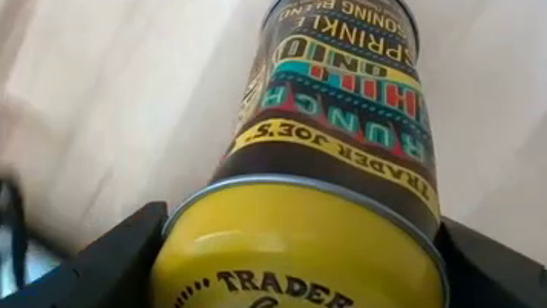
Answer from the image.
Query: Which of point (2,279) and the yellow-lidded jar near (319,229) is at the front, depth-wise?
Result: yellow-lidded jar near (319,229)
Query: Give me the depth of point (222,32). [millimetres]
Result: 236
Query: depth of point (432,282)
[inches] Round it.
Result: 3
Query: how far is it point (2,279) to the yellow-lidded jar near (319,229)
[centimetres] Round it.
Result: 25
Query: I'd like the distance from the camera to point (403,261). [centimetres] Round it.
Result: 7
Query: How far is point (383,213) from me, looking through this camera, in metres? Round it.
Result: 0.08
